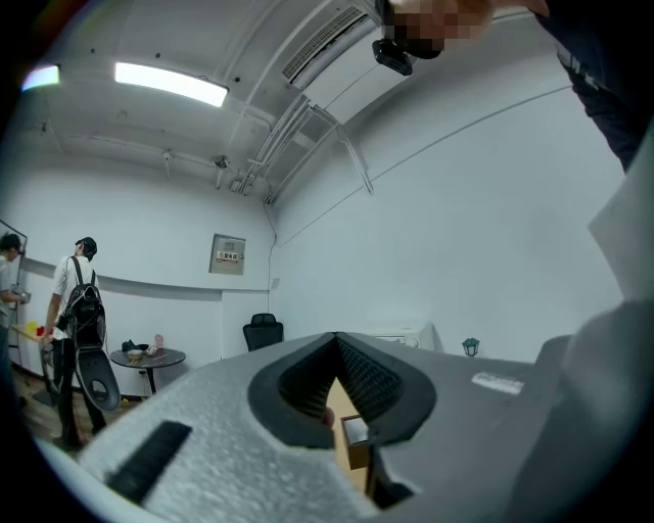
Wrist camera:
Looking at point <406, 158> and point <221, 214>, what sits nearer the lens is point <406, 158>.
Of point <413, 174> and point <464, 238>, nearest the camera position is point <464, 238>.
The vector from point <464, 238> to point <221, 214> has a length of 267.9 cm.
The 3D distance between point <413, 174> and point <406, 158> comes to 16.5 cm.
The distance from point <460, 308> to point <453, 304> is 4.4 cm.
